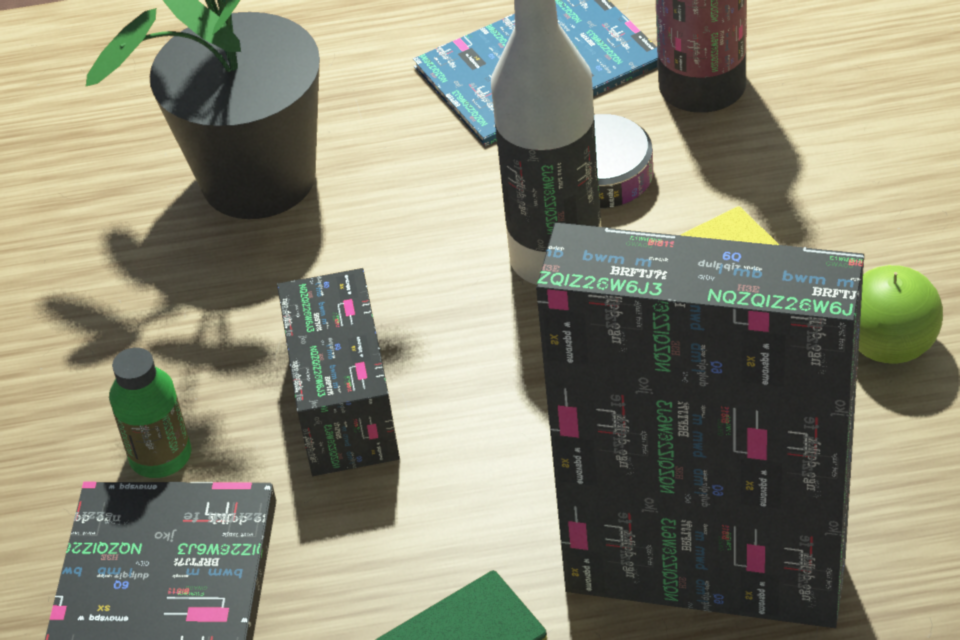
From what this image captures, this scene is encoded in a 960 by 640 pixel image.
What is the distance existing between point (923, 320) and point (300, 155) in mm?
524

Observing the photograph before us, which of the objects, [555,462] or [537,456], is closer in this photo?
[555,462]

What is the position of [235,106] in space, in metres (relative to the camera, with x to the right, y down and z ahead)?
(-0.194, -0.170, 1.758)

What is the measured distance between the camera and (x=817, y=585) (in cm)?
149.4

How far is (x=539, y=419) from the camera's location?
1676 millimetres

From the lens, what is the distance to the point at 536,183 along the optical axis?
168.4 centimetres

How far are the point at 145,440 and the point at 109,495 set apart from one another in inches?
1.90

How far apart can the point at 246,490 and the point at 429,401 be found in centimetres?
16.3

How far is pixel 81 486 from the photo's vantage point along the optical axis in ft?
5.48

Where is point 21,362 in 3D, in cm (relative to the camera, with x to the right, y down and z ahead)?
(-36.5, 3.4, 176.1)

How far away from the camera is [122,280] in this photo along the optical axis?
1814mm

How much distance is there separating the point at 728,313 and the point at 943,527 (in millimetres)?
354

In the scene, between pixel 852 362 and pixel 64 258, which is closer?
pixel 852 362

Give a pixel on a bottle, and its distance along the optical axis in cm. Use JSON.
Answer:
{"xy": [148, 415], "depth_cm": 161.7}

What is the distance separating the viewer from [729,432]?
4.578ft

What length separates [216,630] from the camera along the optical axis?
154.3 cm

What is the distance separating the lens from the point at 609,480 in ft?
4.79
